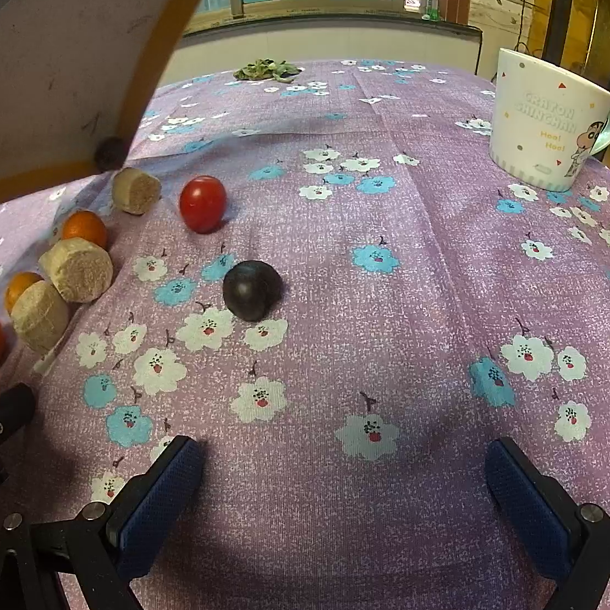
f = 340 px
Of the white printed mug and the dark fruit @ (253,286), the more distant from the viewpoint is the white printed mug.
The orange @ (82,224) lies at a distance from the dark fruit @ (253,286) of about 12.9 cm.
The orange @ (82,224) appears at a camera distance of 14.9 cm.
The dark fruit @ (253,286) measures 2.5 cm across.
